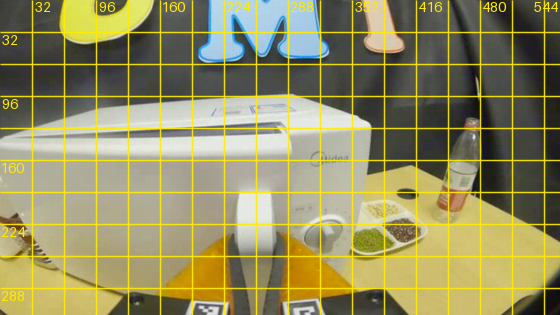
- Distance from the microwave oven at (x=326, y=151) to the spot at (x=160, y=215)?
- 140 mm
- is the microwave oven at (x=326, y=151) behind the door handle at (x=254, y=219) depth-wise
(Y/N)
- Y
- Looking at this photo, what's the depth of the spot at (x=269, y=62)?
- 568 mm
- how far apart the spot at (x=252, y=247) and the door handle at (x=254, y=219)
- 19 mm
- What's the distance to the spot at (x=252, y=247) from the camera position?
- 127 mm
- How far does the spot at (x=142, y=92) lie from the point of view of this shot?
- 495 mm
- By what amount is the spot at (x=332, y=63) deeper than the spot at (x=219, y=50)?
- 94 mm
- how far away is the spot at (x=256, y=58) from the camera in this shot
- 556 mm
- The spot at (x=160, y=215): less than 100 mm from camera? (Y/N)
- N
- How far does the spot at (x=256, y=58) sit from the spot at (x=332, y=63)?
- 215 mm
